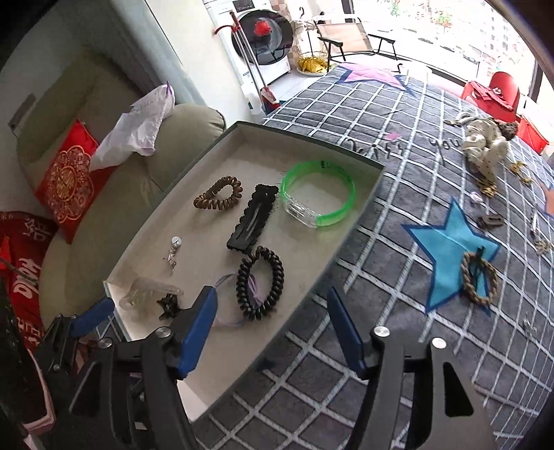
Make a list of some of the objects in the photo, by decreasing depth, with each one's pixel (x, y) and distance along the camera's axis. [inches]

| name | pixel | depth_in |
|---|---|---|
| shallow white box | [182, 245] | 9.2 |
| brown braided hair tie | [206, 200] | 9.0 |
| silver earring | [171, 259] | 8.9 |
| black hair clip | [255, 217] | 8.5 |
| green plastic bracelet | [311, 219] | 7.7 |
| black hair clip | [169, 304] | 7.4 |
| black spiral hair tie | [250, 311] | 6.8 |

